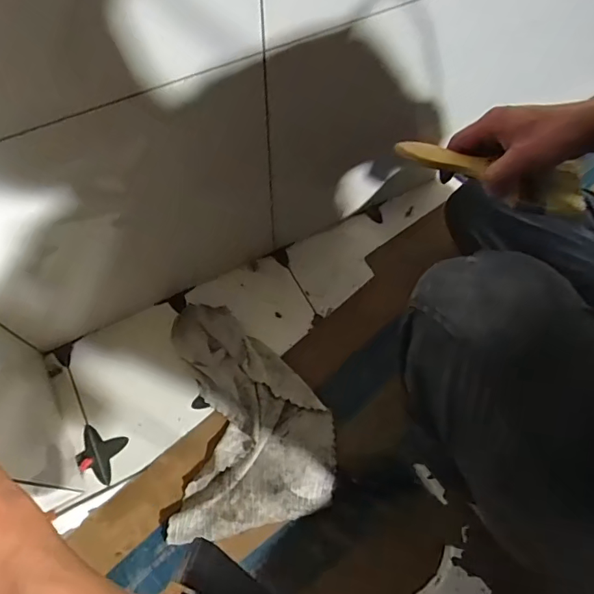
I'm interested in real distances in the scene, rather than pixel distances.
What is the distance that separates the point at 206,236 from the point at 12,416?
1.265 feet

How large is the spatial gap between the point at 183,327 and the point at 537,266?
1.852 feet

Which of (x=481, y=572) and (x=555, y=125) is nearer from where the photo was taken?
(x=555, y=125)

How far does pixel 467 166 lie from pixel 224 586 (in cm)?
44.1

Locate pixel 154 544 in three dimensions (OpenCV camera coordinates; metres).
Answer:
(-0.197, 0.343, 0.642)

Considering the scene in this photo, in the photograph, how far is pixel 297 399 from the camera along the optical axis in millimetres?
723

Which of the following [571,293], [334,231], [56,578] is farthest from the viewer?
[334,231]

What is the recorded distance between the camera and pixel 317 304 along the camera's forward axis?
81.0 cm

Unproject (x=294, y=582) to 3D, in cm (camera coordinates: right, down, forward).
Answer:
(-0.4, 43.5, 70.8)

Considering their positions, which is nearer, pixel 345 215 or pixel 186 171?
pixel 186 171

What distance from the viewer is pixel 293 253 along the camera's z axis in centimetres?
83.9

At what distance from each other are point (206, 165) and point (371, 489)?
0.535 meters

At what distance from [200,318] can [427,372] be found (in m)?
0.500

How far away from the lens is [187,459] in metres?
0.693

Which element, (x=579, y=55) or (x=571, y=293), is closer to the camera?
(x=571, y=293)

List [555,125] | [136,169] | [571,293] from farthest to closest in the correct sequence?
[136,169]
[555,125]
[571,293]

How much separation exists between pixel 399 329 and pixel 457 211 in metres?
0.211

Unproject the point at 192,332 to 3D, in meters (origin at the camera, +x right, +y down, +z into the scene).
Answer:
(-0.171, 0.058, 0.762)

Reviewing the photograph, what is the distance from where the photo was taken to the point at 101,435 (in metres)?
0.703

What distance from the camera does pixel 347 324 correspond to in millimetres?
788

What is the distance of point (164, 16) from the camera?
16.36 inches

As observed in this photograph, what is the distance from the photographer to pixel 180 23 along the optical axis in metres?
0.427

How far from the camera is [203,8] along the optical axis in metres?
0.423
